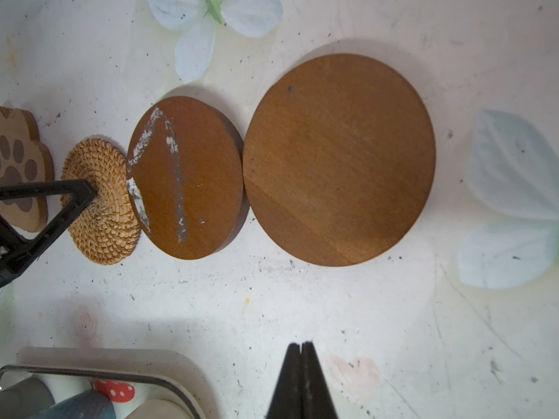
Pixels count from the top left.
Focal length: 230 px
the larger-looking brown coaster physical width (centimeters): 10.8
